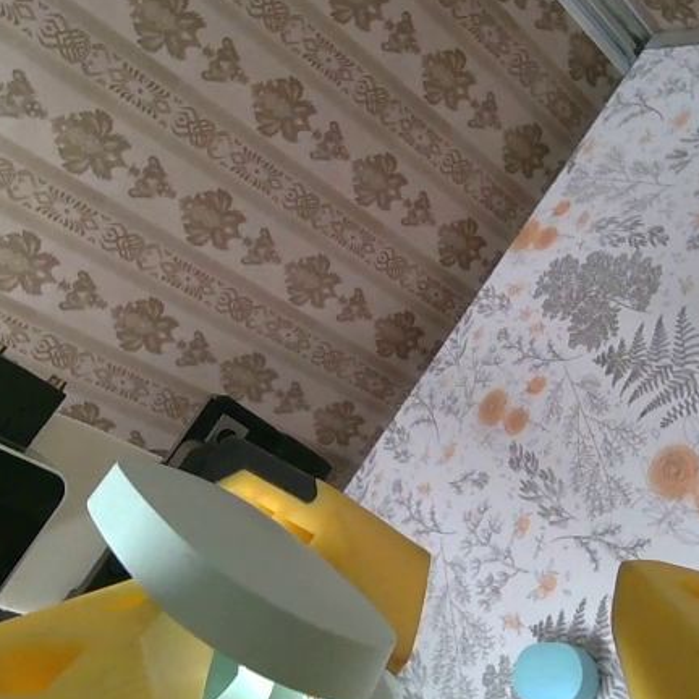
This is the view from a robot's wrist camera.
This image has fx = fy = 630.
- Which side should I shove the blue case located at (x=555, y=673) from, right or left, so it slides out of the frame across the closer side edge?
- left
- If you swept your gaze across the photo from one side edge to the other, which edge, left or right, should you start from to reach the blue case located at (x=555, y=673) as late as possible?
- left
